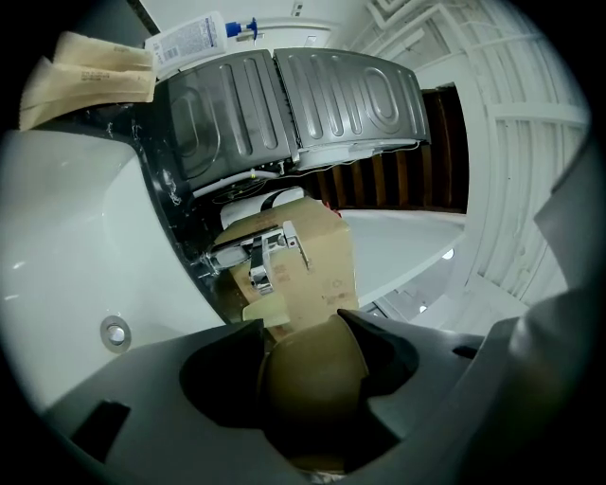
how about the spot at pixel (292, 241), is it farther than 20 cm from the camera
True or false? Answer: true
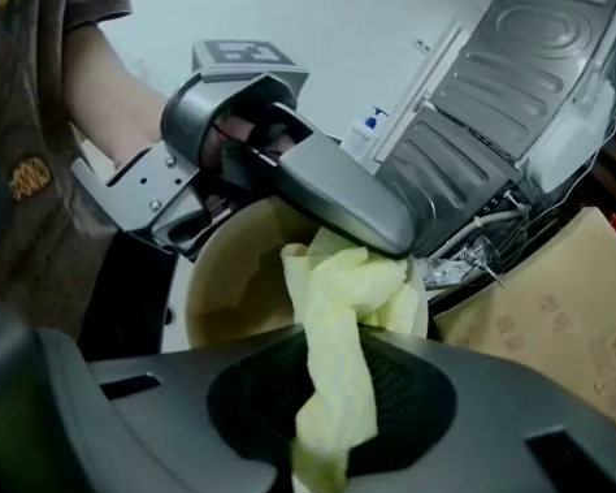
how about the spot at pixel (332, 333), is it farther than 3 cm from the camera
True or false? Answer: true
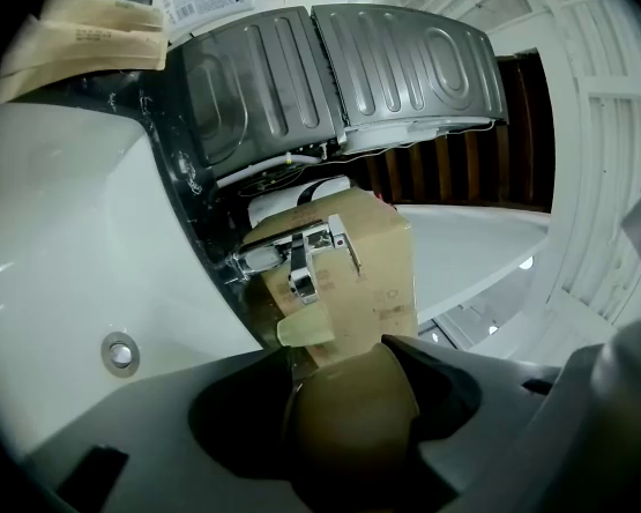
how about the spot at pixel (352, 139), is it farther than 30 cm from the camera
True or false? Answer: true
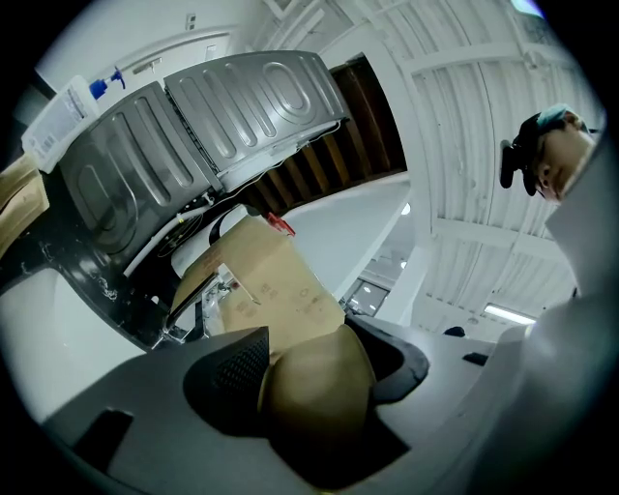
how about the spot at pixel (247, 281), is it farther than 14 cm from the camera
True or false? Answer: true
